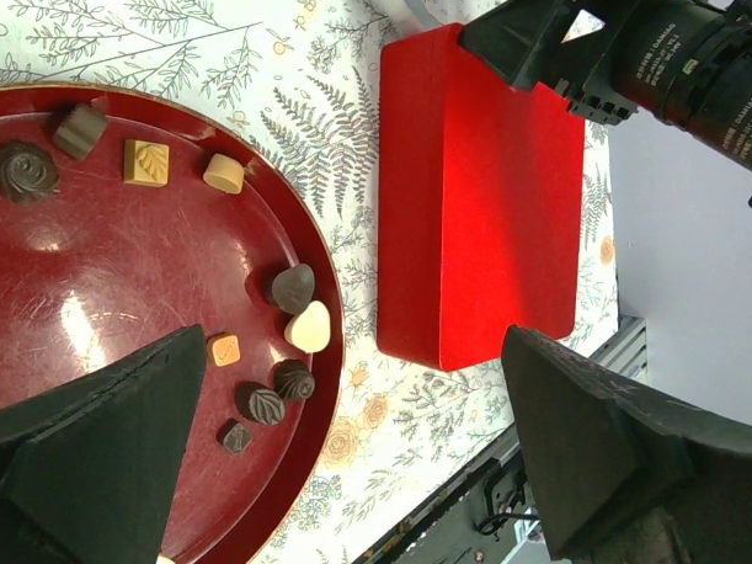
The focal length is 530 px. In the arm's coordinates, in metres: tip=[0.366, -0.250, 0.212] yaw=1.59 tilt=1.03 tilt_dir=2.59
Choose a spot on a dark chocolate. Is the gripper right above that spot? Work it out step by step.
Dark chocolate: at (22, 170)
Where the gripper would land: (127, 288)
Gap right in the image ≈ -0.052 m
Gap up in the image ≈ 0.059 m
Image right, in the arm's axes = (cos(yaw), sin(yaw)) = (cos(1.59), sin(1.59)) = (-0.019, 1.000)
Image up, in the arm's axes = (-sin(yaw), cos(yaw)) = (-1.000, -0.019)
Move = gap right × image right + gap up × image up = -0.052 × (-0.019, 1.000) + 0.059 × (-1.000, -0.019) = (-0.058, -0.053) m
New position = tip + move = (0.366, -0.250) + (-0.058, -0.053) = (0.308, -0.303) m
Distance to move = √((-0.058)² + (-0.053)²) = 0.079 m
Lined up (within 0.02 m)? 0.079 ≥ 0.02, so no
